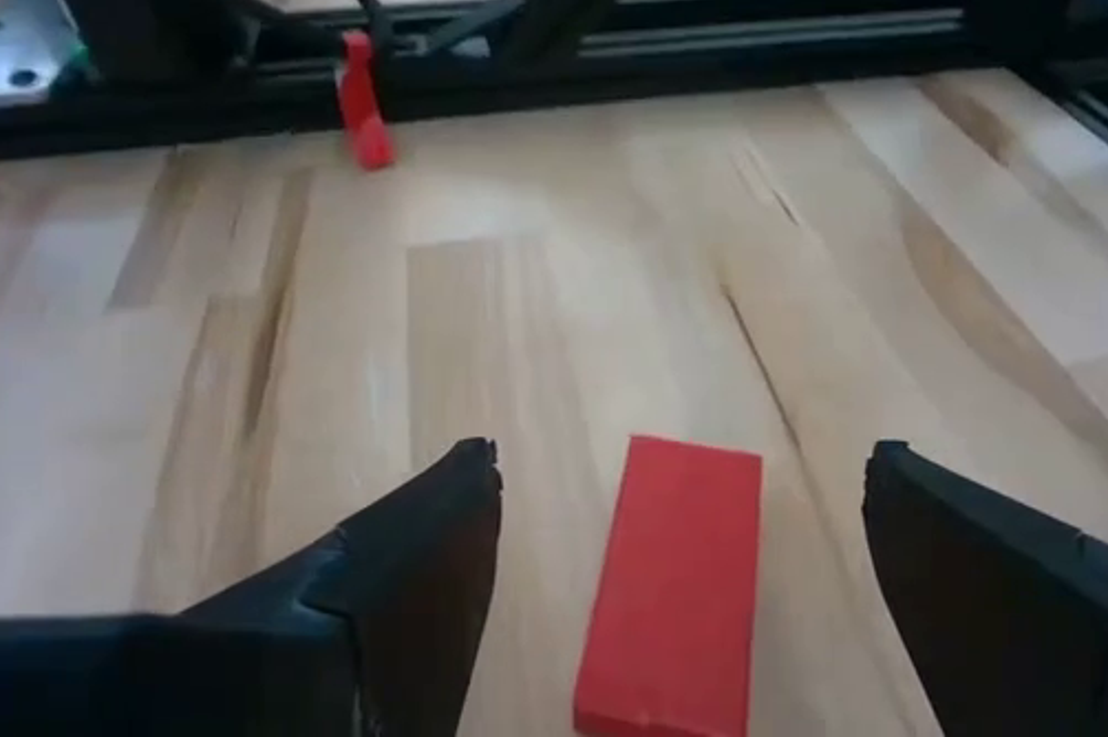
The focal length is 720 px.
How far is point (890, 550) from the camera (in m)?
0.096
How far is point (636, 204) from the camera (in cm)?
25.2
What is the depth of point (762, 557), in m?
0.157
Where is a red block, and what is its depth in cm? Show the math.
Pixel: (645, 627)
Edge pixels: (601, 585), (753, 595)
Size in pixels = sqrt((753 - 601)^2 + (595 - 585)^2) = 152 px
Real size ≈ 2.9 cm
Depth = focal length * real size / size in pixels = 720 * 2.9 / 152 = 13.7 cm
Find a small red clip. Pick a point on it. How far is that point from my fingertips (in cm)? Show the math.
Where the fingertips would meet: at (686, 471), depth ≈ 11.0 cm
Small red clip: at (371, 142), depth ≈ 26.2 cm
Forward = object depth - fingertip depth = 26.2 - 11.0 = 15.2 cm
Right of the fingertips ≈ -10.1 cm
Down from the fingertips ≈ -9.4 cm
Straight-line distance = sqrt(forward^2 + right^2 + down^2) = sqrt(15.2^2 + (-10.1)^2 + (-9.4)^2) = 20.5 cm
